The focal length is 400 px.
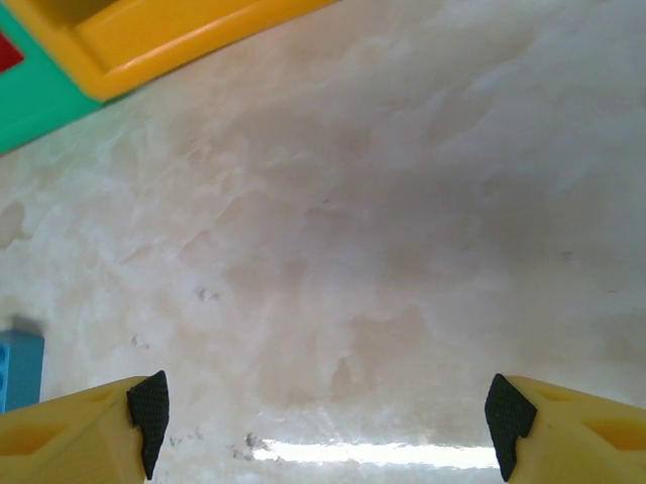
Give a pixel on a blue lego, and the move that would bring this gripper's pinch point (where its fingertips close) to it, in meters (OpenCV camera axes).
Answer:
[20, 368], offset (-0.176, 0.036, 0.134)

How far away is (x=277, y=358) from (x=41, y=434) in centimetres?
11.3

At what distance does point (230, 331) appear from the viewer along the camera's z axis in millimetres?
187

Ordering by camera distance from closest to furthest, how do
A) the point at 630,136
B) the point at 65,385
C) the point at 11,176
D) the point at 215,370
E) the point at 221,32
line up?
the point at 630,136 → the point at 221,32 → the point at 215,370 → the point at 65,385 → the point at 11,176

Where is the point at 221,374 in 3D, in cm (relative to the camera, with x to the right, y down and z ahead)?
(-4.8, 6.1, 18.9)

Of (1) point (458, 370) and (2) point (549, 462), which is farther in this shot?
(1) point (458, 370)

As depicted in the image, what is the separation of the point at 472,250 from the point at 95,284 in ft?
0.65

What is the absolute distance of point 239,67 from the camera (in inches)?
7.33

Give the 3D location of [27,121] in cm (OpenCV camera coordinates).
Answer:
(-14.4, -6.1, 19.2)

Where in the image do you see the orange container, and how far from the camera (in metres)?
(151, 40), 0.158 metres

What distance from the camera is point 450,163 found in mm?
150

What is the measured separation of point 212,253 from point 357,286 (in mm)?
74

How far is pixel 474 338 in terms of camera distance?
0.15m

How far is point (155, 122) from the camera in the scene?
20.6 centimetres

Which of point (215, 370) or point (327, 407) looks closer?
point (327, 407)

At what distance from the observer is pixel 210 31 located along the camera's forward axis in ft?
0.50

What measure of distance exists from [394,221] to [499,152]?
0.05 meters

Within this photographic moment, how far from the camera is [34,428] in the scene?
0.07 meters

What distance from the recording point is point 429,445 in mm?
152
